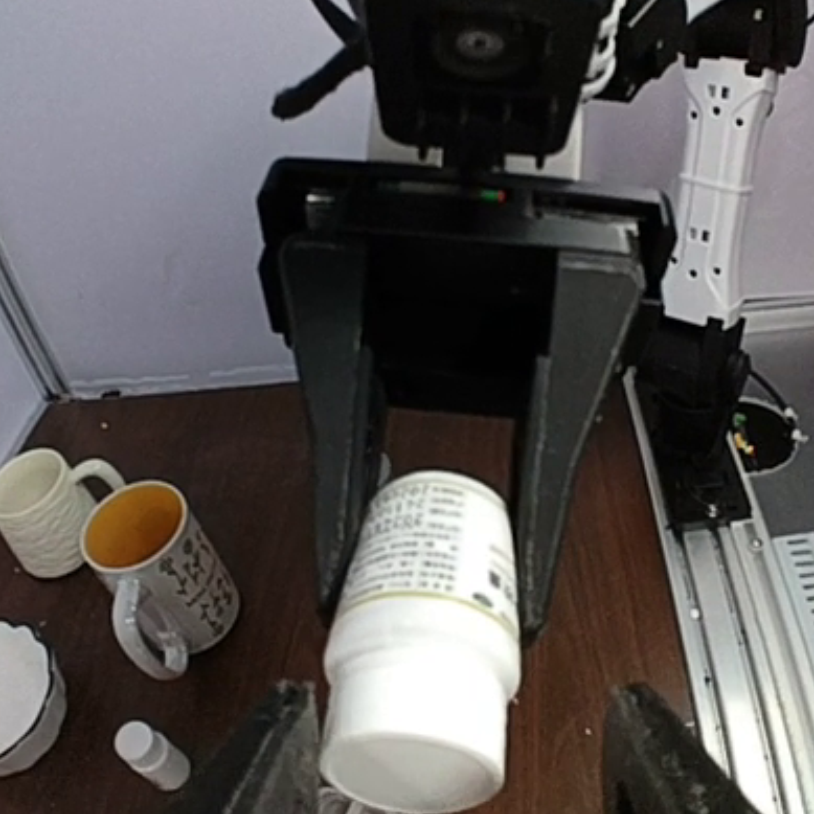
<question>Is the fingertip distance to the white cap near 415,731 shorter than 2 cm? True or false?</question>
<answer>True.</answer>
